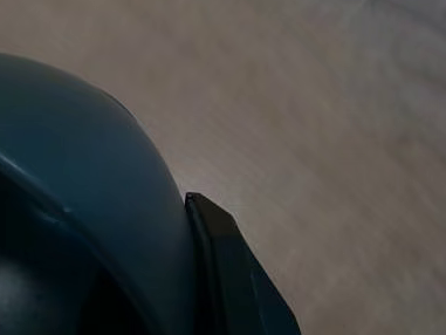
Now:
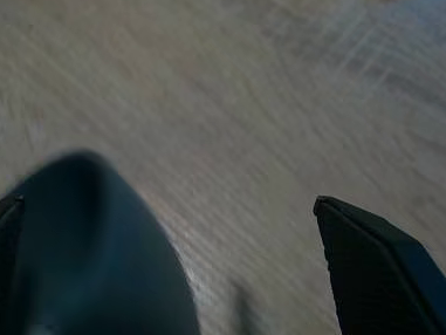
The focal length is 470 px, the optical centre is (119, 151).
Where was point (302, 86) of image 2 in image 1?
[268, 11]
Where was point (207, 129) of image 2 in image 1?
[154, 66]
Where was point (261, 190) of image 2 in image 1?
[217, 134]
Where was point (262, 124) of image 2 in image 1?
[220, 58]
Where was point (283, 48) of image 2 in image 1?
out of view
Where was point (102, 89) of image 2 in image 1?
[32, 25]
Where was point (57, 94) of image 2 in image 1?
out of view
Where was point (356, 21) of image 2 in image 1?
out of view
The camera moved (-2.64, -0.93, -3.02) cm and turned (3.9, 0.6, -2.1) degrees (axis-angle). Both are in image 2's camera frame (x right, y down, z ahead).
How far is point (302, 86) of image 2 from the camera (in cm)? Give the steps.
Same point in image 1: (268, 11)
Lens distortion: small
Corrected for the turn = (268, 11) rotated by (-3.9, -0.6, 2.1) degrees = (264, 51)
Parallax in x = 264 - 302 = -38 px
Pixels from centre = 264 - 119 = 145 px
Depth = (focal length * move right - pixels from centre * move ahead) / parallax = (470 * (-2.64) - 145 * (-3.02)) / (-38) = (-1240.8 - (-437.9)) / (-38) = -802.9 / (-38) = 21.1 cm
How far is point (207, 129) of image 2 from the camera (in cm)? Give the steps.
Same point in image 1: (154, 66)
Lens distortion: small
Corrected for the turn = (154, 66) rotated by (-3.9, -0.6, 2.1) degrees = (151, 100)
Parallax in x = 151 - 207 = -56 px
Pixels from centre = 151 - 119 = 32 px
Depth = (focal length * move right - pixels from centre * move ahead) / parallax = (470 * (-2.64) - 32 * (-3.02)) / (-56) = (-1240.8 - (-96.64)) / (-56) = -1144.16 / (-56) = 20.4 cm
